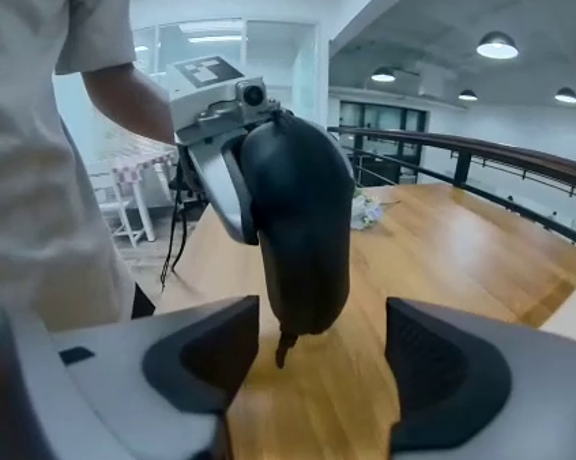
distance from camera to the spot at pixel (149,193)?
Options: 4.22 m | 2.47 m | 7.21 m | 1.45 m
2.47 m
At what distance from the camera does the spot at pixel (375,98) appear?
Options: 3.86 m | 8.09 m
3.86 m
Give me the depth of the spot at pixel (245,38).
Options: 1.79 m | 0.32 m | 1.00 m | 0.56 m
1.79 m
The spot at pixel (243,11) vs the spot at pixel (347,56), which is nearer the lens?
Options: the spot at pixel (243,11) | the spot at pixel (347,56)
the spot at pixel (243,11)
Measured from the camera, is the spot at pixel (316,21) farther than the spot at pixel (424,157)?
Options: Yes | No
No
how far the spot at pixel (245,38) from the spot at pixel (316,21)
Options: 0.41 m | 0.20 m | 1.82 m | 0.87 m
0.87 m
